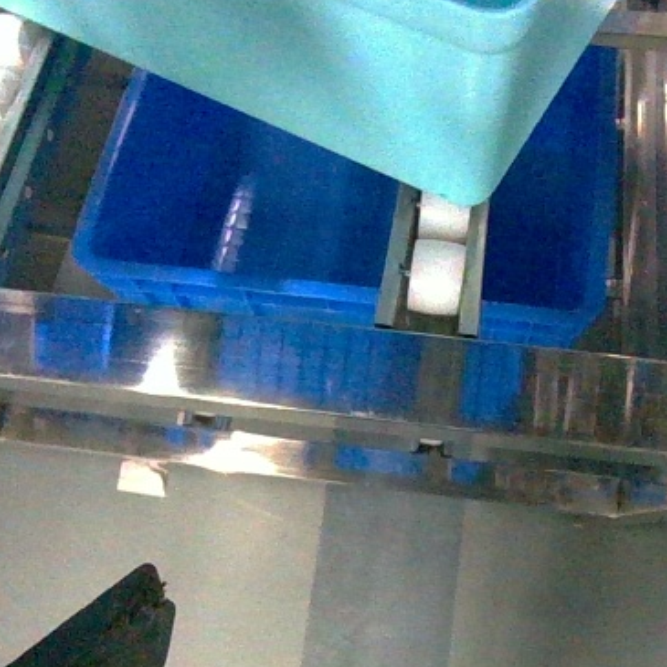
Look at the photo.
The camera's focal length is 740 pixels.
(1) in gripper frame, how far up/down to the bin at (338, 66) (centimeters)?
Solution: You'd move 5.0 centimeters up.
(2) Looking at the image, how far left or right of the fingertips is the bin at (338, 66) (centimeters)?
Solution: Should be 3.5 centimeters to the left.
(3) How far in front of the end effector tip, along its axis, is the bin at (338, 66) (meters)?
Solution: Approx. 0.217 meters.
